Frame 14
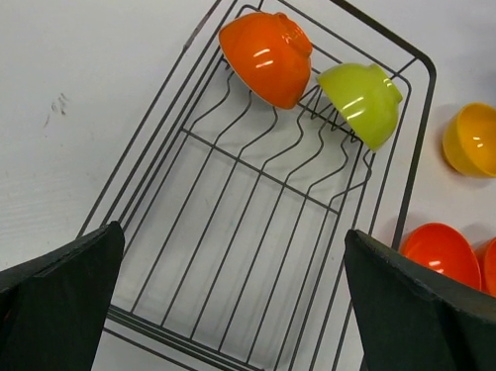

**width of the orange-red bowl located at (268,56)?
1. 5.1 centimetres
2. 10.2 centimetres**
2. 10.2 centimetres

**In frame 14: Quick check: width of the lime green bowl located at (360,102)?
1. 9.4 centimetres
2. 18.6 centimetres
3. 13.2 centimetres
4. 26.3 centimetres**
1. 9.4 centimetres

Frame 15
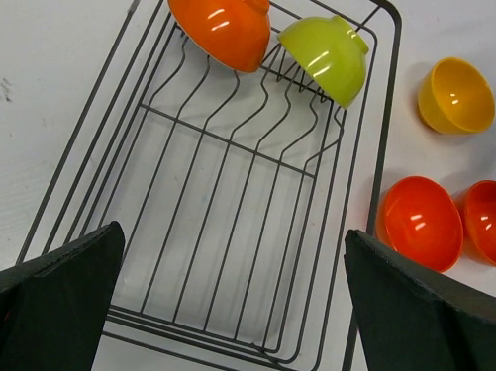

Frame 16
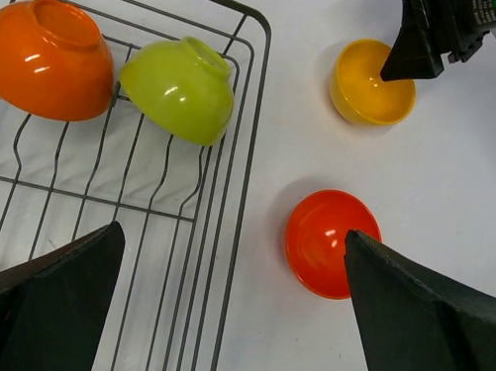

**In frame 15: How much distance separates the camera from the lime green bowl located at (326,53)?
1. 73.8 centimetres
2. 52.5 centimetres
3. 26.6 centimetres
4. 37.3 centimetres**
4. 37.3 centimetres

